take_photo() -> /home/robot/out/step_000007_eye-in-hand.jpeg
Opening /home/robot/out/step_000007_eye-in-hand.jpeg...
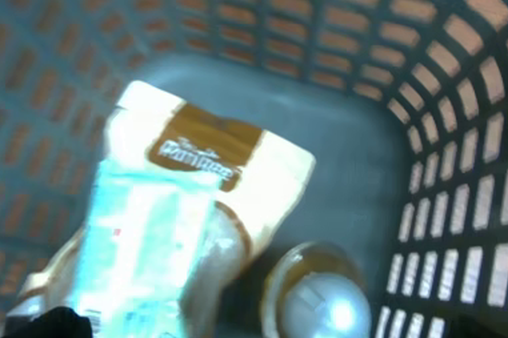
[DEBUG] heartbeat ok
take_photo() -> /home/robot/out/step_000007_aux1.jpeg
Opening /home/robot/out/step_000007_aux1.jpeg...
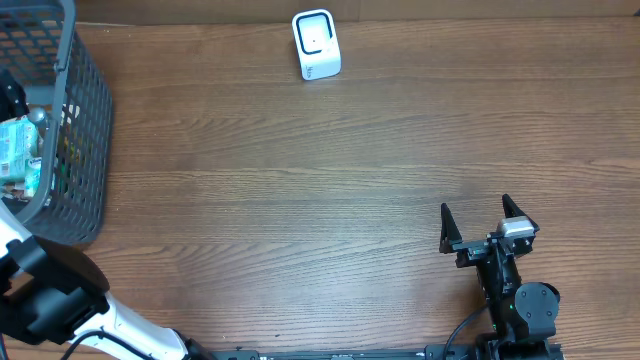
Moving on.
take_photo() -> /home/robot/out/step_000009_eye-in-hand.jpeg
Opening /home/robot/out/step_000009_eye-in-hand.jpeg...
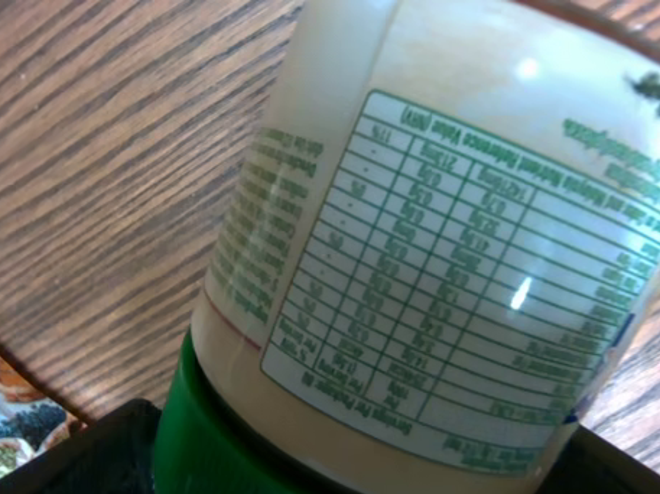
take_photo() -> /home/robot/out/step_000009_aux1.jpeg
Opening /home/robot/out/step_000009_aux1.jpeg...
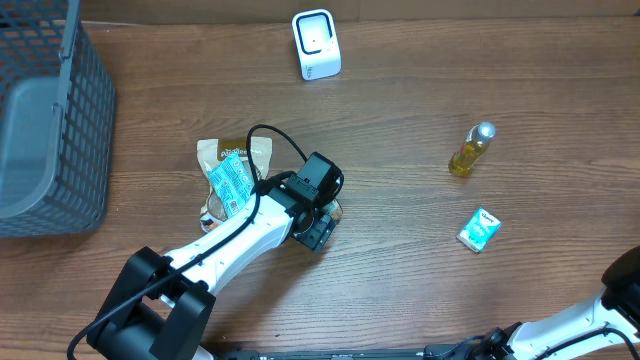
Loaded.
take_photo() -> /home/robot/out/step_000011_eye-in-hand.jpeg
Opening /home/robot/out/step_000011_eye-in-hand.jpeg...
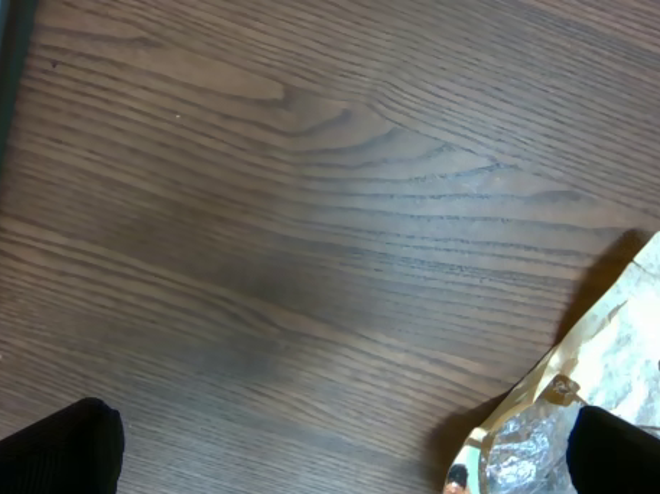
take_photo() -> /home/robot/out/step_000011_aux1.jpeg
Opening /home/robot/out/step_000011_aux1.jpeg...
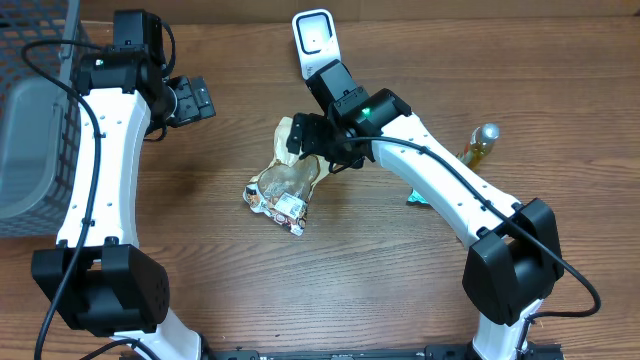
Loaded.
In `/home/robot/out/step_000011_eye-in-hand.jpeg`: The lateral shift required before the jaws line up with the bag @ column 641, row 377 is 171 mm right.
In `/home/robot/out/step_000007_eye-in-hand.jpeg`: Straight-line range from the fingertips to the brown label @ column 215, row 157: 218 mm.
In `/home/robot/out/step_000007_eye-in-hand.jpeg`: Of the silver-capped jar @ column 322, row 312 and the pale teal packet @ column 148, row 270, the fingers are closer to the silver-capped jar.
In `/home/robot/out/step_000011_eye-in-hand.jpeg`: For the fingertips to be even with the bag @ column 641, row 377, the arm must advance 137 mm.
